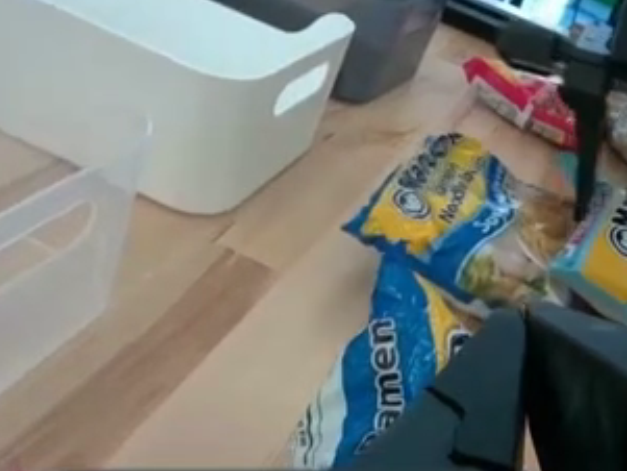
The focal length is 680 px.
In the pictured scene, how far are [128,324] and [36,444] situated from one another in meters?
0.061

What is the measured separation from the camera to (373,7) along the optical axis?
1.537 feet

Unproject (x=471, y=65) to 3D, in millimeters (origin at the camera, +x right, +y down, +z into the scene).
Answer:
(133, -143, 551)

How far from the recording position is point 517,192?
0.379 meters

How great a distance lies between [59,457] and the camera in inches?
9.29

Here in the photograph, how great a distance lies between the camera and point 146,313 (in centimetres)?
29.6

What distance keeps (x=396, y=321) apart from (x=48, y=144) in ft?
0.836

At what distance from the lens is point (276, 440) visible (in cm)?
25.4

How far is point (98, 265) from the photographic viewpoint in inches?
10.81

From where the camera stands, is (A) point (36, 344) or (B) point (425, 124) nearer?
(A) point (36, 344)

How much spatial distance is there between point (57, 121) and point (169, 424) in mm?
178

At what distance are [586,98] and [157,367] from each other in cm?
25.7

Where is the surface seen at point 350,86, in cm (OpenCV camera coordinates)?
(2.9, -11.0, 50.3)

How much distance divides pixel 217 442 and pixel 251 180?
0.156m

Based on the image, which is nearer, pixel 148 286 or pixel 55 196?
pixel 55 196

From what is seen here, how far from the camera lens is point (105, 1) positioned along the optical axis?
0.460 m

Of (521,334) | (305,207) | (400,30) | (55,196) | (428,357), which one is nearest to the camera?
(521,334)

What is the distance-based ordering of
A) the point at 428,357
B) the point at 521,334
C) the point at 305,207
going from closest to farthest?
the point at 521,334, the point at 428,357, the point at 305,207

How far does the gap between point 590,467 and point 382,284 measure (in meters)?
0.131

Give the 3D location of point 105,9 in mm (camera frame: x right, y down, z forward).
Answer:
(-129, -144, 461)

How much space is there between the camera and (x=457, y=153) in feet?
1.235

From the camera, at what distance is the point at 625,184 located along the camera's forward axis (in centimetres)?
49.6

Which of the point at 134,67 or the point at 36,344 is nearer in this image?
the point at 36,344
